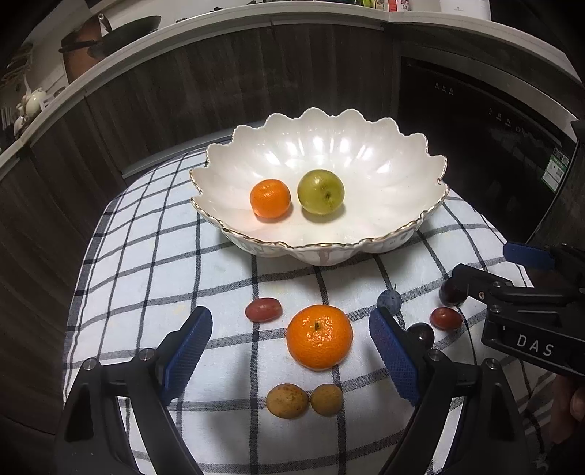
Prompt: Which is more close to camera, point column 275, row 55 or point column 153, row 182?
Response: point column 153, row 182

Prompt: What's the spatial distance between point column 173, row 143 and point column 275, row 55?
Response: 40.8 centimetres

Prompt: Checking: how far is point column 218, row 240 from my camera right now?
Response: 24.3 centimetres

Prompt: Camera distance of point column 132, row 152?
Response: 54.8 centimetres

Prompt: Which object lies further away from the lens, point column 173, row 143 or point column 418, row 205?
Response: point column 173, row 143

